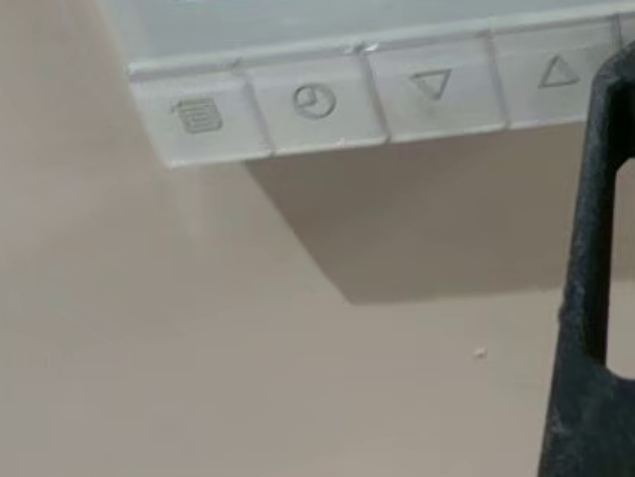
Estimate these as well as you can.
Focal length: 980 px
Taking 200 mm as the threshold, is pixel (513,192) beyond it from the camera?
nope
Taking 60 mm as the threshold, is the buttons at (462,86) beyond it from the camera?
yep
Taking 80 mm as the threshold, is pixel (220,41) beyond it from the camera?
yep
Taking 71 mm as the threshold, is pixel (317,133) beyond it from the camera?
yep
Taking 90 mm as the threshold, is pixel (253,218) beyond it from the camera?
yep
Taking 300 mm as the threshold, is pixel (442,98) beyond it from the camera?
nope
